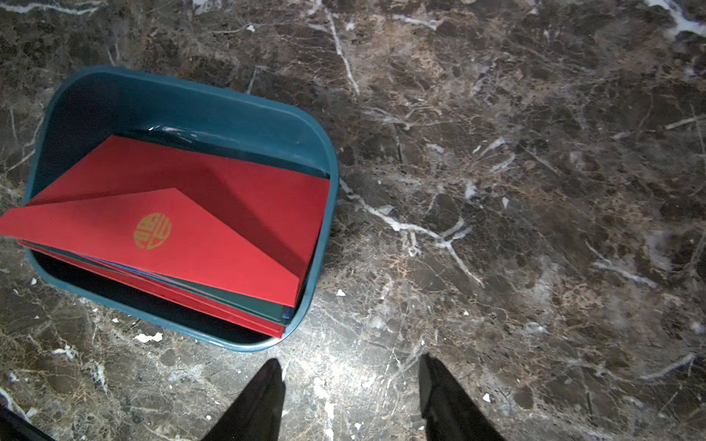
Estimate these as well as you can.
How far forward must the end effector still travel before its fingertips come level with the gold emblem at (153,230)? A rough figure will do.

about 4 inches

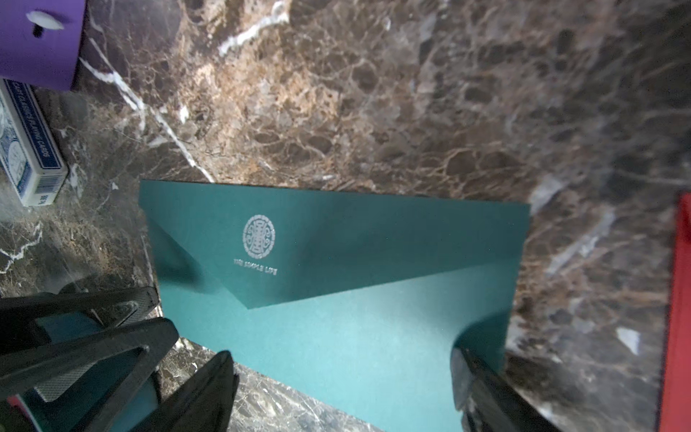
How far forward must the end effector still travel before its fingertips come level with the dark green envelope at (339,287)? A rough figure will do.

about 1 inch

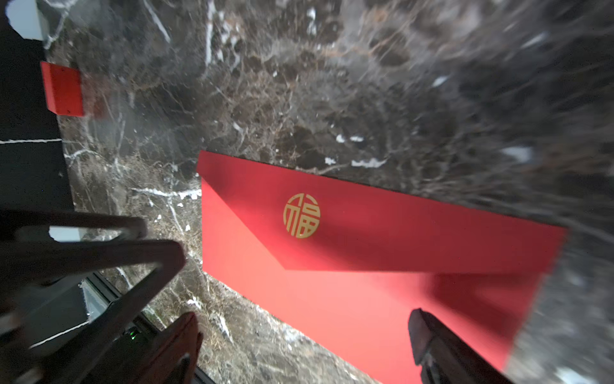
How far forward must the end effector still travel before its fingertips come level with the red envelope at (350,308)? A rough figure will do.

about 1 inch

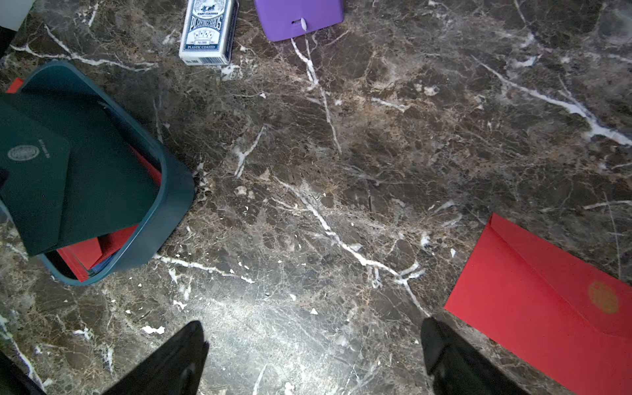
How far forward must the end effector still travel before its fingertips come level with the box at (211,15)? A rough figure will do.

about 12 inches

